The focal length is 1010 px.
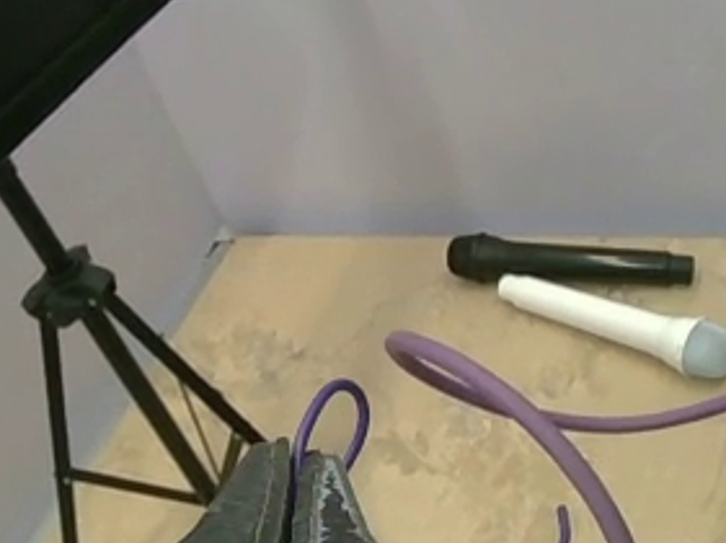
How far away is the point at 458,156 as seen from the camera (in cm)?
103.9

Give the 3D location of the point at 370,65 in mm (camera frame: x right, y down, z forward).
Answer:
(7, -203, 1006)

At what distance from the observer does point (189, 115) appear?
1148 millimetres

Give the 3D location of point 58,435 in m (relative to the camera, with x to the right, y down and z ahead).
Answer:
(-0.228, 0.123, 0.744)

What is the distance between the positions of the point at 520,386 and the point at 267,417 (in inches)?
9.61

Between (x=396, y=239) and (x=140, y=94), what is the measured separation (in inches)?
12.83

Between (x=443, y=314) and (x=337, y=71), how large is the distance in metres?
0.267

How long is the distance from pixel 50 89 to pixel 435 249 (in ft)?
1.805

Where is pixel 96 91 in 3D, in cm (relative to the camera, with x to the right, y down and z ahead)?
(-27.9, -18.7, 105.5)

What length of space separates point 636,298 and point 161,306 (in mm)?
527

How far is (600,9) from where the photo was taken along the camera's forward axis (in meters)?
0.874

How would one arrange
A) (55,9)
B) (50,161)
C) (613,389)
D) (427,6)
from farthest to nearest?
(50,161) → (427,6) → (613,389) → (55,9)

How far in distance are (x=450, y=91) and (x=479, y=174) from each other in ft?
0.326

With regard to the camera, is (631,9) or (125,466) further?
(125,466)

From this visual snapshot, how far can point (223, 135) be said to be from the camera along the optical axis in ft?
3.776

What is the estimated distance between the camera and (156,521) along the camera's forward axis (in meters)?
0.907

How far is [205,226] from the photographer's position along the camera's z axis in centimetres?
121.7

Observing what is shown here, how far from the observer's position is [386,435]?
0.901 meters

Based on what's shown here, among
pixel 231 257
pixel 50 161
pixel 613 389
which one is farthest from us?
pixel 231 257

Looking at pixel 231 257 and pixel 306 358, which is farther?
pixel 231 257

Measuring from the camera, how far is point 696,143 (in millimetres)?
927

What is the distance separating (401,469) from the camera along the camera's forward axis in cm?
86.6
